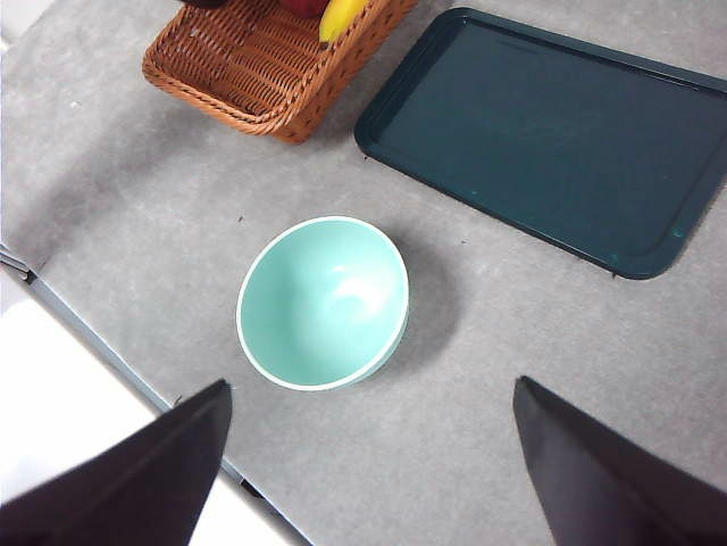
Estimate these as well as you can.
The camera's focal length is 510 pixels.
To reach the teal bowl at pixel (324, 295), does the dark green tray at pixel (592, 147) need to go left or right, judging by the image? left
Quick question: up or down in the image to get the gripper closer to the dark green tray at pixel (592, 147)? up
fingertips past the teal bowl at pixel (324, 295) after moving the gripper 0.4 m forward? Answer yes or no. yes
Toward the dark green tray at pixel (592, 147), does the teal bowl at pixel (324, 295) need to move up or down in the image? up
